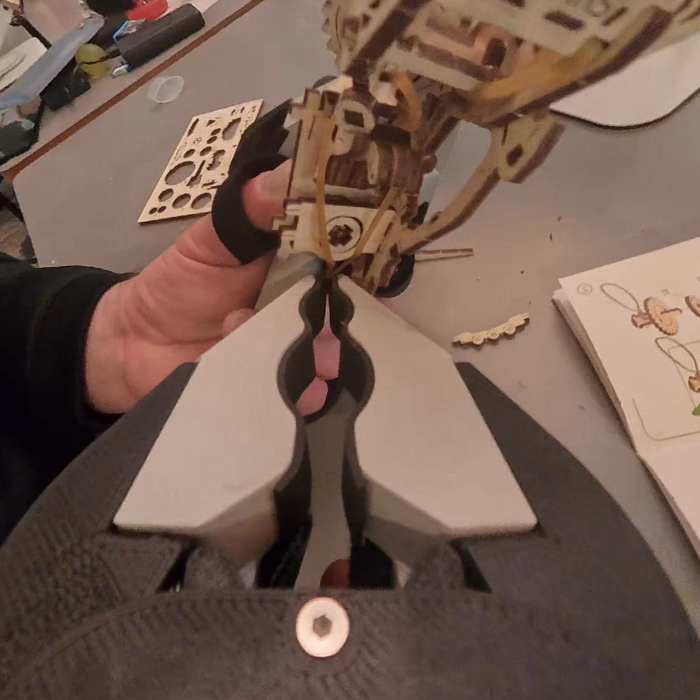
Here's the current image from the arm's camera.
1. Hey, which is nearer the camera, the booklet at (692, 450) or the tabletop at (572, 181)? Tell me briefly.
The booklet is nearer.
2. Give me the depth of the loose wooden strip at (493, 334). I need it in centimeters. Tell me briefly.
Around 23.9 centimeters.
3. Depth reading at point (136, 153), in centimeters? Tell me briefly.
Its depth is about 47.7 centimeters.
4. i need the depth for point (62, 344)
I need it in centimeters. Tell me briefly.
Its depth is about 22.1 centimeters.
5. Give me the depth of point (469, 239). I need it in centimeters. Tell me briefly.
Maybe 28.0 centimeters.
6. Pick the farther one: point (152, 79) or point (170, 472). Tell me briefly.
Farther: point (152, 79)
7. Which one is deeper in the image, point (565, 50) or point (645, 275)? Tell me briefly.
That would be point (645, 275).
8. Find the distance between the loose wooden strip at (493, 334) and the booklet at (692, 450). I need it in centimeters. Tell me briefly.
It comes to 9.3 centimeters.
